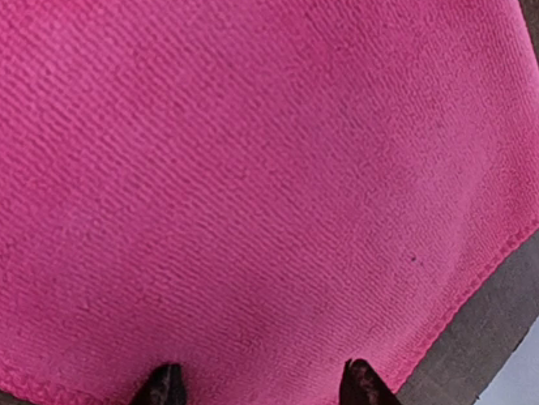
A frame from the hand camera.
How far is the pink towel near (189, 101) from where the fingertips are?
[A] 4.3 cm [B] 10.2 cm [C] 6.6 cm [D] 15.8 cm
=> C
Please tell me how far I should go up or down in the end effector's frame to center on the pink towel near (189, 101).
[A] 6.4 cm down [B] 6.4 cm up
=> B
